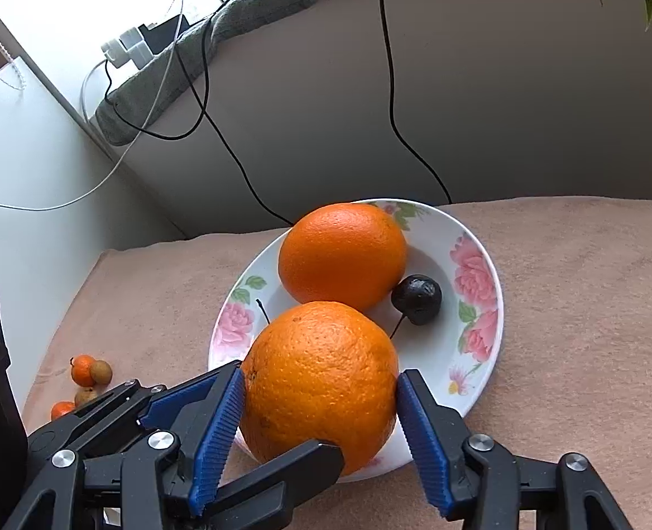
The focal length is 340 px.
[INFO] pixel (474, 111) to the floral plate seen at (479, 337) straight line: 251 millimetres
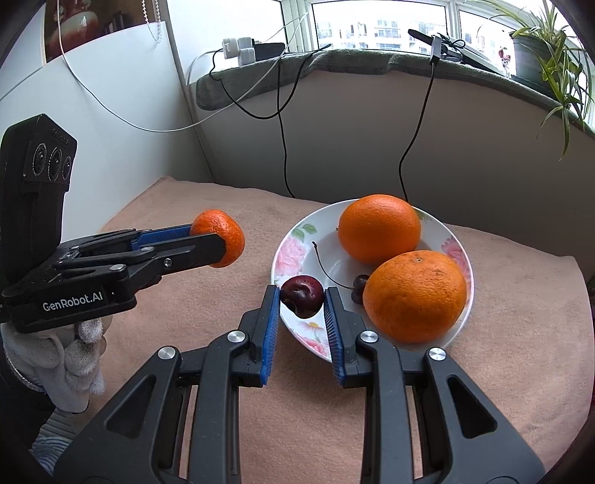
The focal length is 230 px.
[INFO] the dark cherry seen at (302, 296) to the stemmed cherry seen at (358, 287) straight line: 82 millimetres
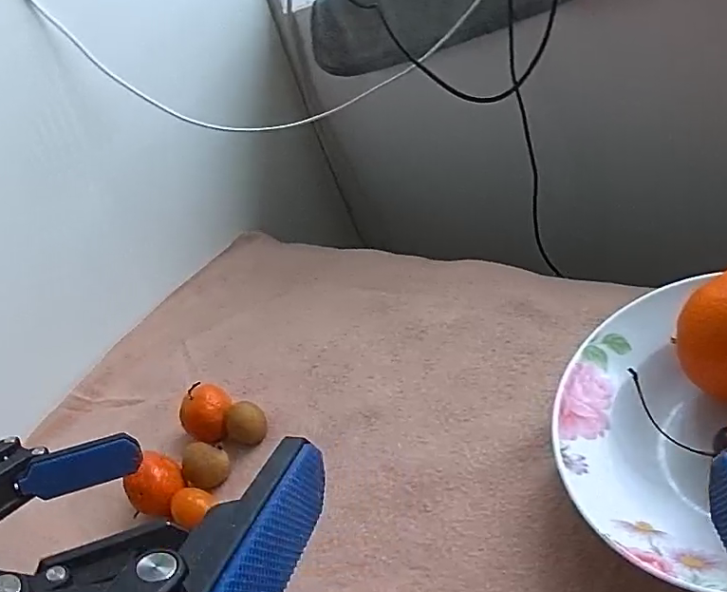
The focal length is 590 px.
[INFO] the flowered plate seen at (604, 446) to pixel (573, 254) straight line: 310 millimetres
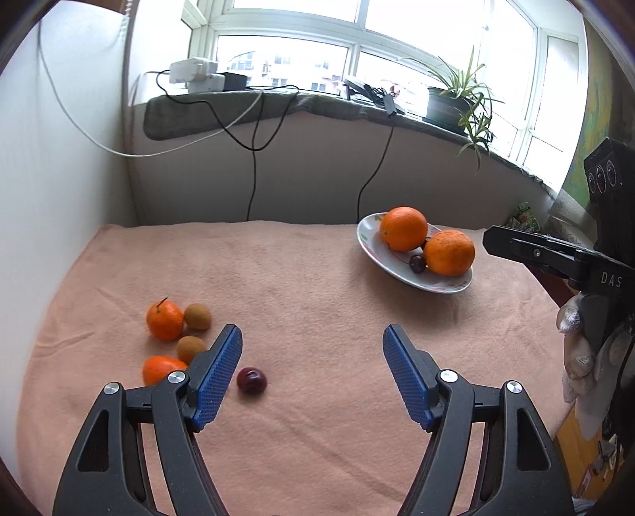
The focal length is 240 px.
[INFO] the dark cherry seen at (418, 263) to the tabletop seen at (318, 286) straight line: 139 millimetres
